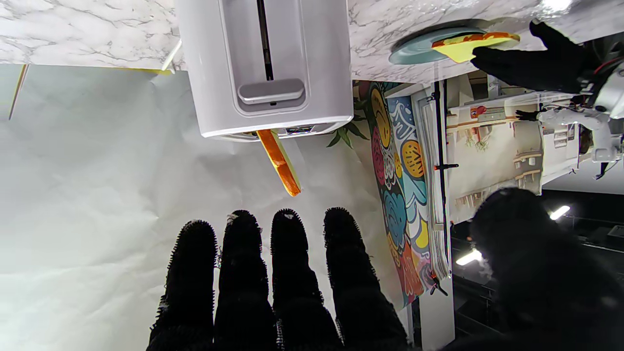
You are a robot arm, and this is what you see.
The camera depth at the point at (160, 73) is 78.4 centimeters.
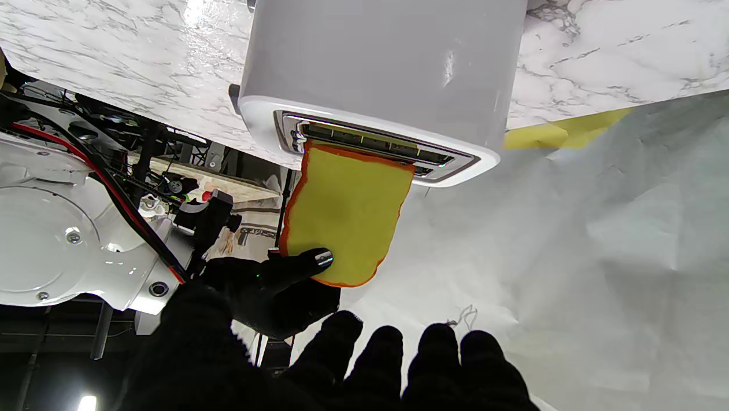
The camera depth at the point at (369, 268) is 31.0 centimeters.
